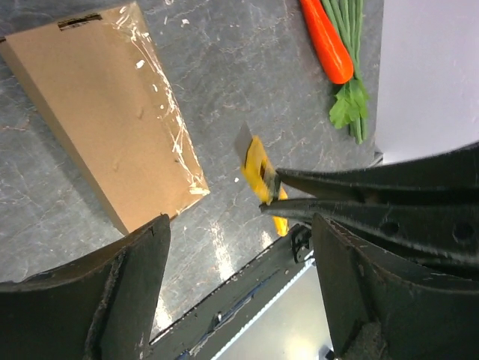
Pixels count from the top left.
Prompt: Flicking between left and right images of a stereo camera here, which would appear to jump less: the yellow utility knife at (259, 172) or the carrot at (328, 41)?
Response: The carrot

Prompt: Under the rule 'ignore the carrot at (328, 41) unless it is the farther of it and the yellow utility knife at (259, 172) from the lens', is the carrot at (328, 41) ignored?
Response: No

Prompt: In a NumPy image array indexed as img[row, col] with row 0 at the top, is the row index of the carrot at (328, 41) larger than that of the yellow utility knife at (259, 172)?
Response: No

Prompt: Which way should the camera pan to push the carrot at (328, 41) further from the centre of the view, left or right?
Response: Left

